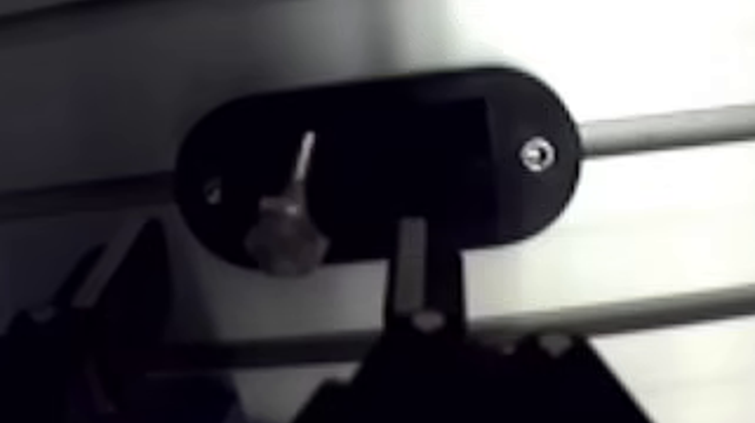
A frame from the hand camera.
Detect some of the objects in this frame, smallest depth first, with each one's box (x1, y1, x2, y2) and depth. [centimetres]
1. metal key: [245, 132, 329, 277], 18.4 cm
2. black oval lock plate: [174, 68, 581, 268], 22.0 cm

